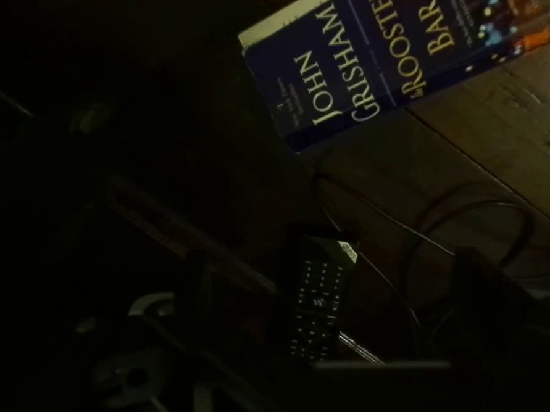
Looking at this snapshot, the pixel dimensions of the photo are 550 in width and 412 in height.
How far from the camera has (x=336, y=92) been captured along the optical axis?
33.1 cm

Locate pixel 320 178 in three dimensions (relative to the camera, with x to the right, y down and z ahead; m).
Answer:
(0.040, -0.025, 0.412)

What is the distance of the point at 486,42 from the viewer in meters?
0.30

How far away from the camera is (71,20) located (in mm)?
391

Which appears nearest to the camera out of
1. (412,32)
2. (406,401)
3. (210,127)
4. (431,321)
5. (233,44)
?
(406,401)

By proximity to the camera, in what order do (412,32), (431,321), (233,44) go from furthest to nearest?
(431,321) → (233,44) → (412,32)

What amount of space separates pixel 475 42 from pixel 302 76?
11.5 centimetres

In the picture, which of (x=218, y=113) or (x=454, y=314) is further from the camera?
(x=454, y=314)

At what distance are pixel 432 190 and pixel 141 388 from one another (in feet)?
1.09

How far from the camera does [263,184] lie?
0.43 meters

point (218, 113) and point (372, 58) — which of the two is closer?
point (372, 58)

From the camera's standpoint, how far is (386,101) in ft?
1.08

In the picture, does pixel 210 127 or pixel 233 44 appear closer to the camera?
pixel 233 44

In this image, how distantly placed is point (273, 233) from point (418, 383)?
359mm

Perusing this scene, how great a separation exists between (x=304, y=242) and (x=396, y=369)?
13.06 inches

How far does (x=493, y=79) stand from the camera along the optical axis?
34.8 cm

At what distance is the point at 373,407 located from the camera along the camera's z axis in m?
0.08

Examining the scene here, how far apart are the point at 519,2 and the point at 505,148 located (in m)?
0.12

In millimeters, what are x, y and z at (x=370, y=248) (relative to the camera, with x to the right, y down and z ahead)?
(90, 41, 436)

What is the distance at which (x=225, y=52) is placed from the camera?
0.38 meters

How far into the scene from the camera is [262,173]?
0.42 metres

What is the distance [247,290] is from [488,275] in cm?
36.4

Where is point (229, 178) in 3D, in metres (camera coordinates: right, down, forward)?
(-0.044, -0.026, 0.432)
